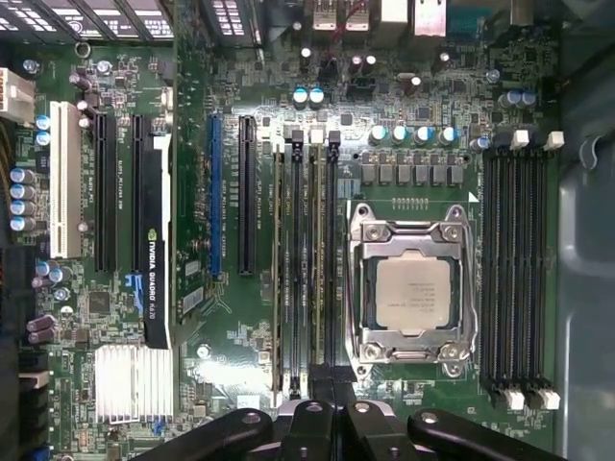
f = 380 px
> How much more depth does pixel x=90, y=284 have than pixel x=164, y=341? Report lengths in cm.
6.5 cm
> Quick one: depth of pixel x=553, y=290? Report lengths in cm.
22.8 cm
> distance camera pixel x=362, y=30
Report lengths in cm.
20.9 cm
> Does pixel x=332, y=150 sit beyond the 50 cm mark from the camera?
no
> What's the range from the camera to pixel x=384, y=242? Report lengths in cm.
22.1 cm
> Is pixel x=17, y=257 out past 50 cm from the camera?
no
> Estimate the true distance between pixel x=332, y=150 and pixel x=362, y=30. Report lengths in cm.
6.8 cm
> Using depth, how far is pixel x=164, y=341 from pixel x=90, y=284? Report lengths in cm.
9.5 cm
